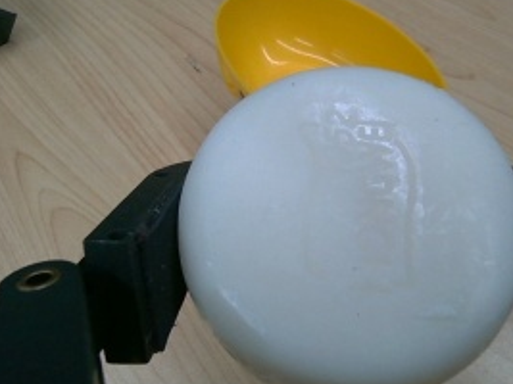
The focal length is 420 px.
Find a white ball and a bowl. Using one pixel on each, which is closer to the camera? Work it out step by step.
White ball: pixel (352, 233), depth ≈ 7.1 cm
Bowl: pixel (314, 35), depth ≈ 21.5 cm
Compare the depths: 7.1 < 21.5
Closer to the camera: white ball
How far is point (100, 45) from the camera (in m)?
0.268
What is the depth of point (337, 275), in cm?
6.9
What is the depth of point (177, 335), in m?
0.172
